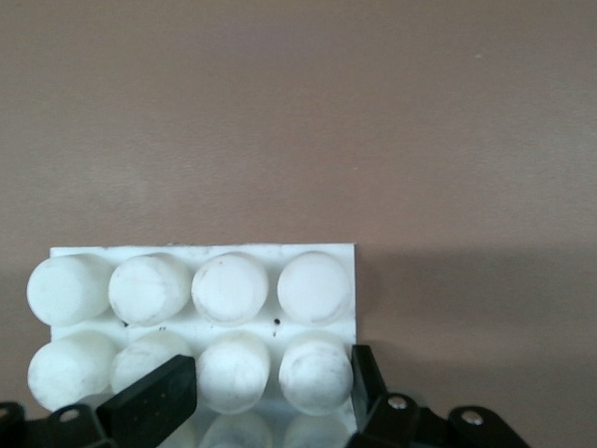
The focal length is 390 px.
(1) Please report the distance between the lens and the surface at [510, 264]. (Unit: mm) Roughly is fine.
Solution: The depth is 158 mm.
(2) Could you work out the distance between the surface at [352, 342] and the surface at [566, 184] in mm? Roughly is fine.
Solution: About 109 mm apart.
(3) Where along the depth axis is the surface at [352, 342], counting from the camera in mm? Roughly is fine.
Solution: Close to 153 mm.
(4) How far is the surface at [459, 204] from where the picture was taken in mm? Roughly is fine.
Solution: Approximately 160 mm.
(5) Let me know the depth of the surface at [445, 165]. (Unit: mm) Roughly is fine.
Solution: Approximately 160 mm.
